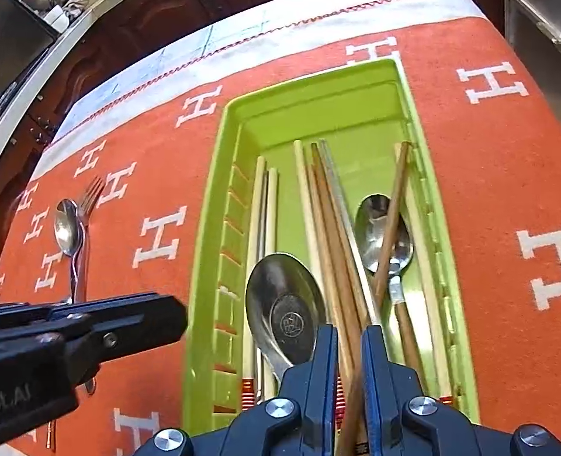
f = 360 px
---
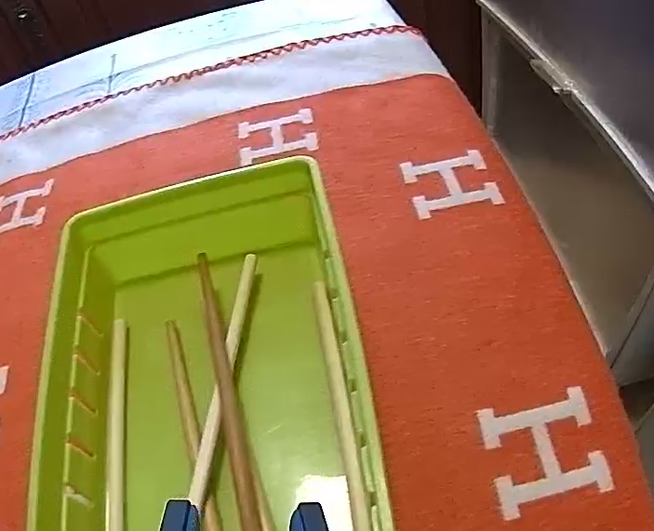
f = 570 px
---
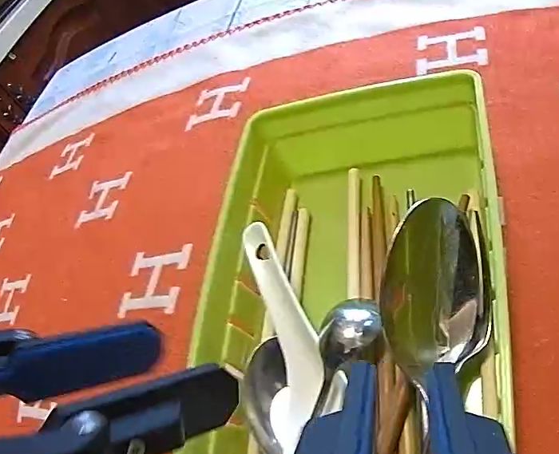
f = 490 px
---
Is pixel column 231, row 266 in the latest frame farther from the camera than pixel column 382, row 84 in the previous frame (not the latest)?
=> No
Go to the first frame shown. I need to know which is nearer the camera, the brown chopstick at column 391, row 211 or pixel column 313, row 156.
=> brown chopstick at column 391, row 211
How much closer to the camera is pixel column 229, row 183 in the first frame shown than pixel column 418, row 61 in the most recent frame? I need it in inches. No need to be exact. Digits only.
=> 4
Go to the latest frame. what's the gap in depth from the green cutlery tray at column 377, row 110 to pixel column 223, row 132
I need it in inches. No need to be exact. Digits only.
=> 5
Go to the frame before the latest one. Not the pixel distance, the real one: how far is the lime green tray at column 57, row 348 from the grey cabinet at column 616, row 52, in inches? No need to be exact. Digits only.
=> 30
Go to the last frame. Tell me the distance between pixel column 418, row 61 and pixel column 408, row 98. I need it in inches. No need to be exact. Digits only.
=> 4
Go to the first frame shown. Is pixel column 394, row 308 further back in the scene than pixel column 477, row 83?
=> No
